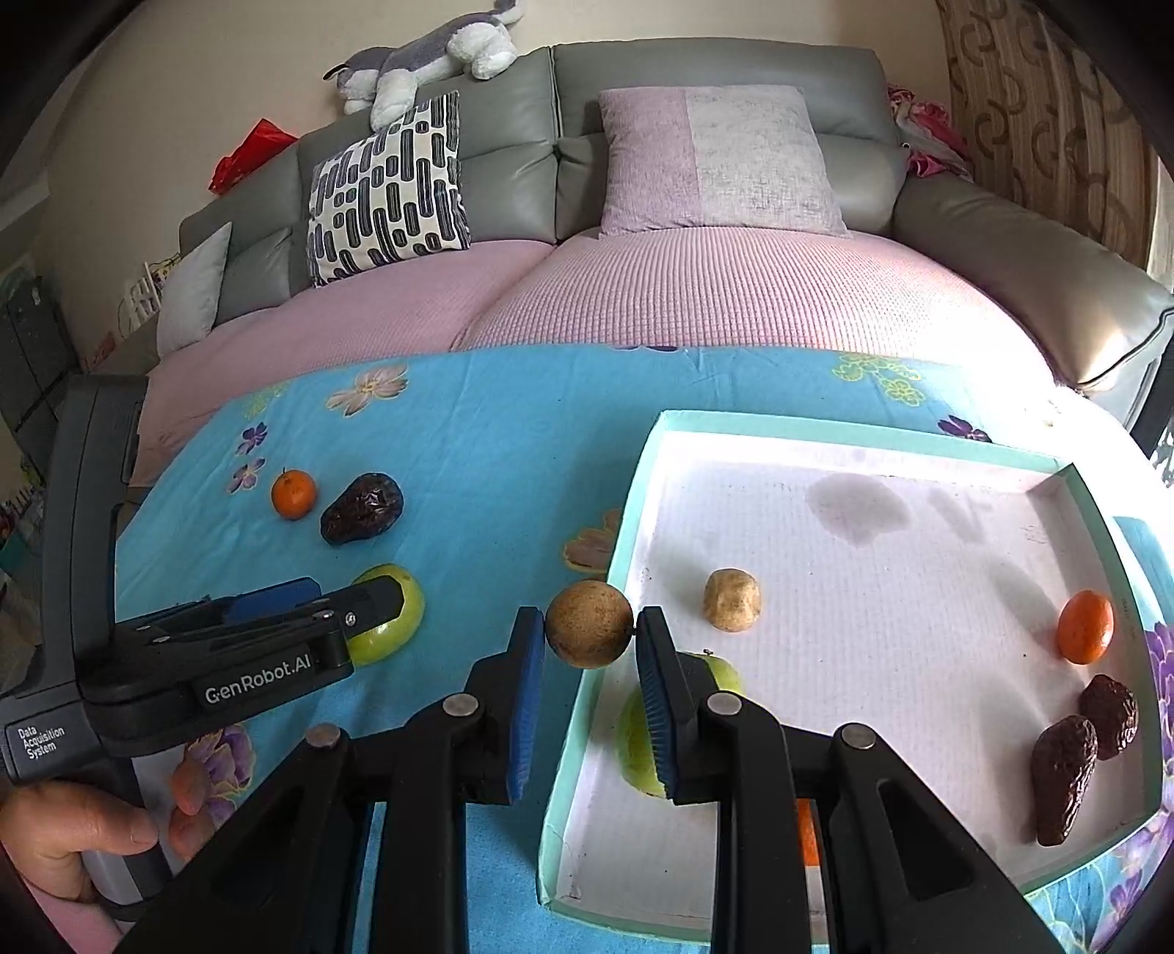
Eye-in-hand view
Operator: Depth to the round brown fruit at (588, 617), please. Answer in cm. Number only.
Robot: 11.3
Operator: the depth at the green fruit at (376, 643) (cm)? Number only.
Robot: 17.8
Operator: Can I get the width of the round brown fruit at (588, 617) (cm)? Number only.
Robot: 2.3
